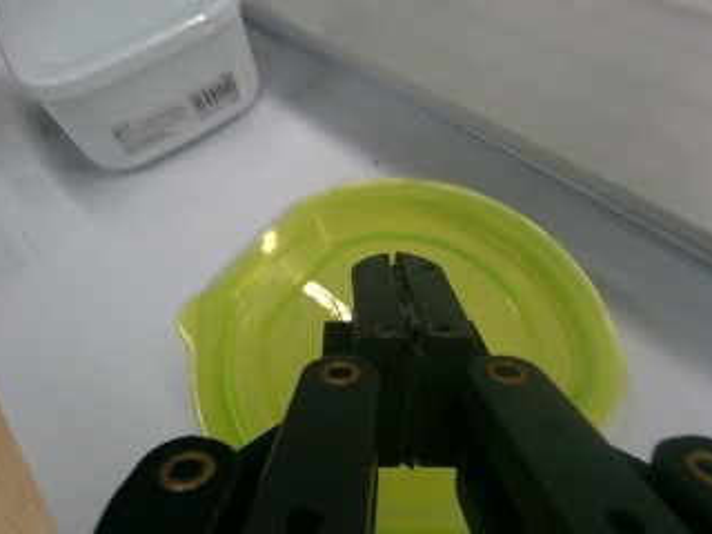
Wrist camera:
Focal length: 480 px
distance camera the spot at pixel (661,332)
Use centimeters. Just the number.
17.8

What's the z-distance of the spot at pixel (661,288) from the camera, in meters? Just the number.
0.187

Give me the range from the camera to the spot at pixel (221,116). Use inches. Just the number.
10.2

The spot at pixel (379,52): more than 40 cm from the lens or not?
No.

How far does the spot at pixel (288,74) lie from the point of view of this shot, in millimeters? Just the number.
290

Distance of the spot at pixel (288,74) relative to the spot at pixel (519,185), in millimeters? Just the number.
155

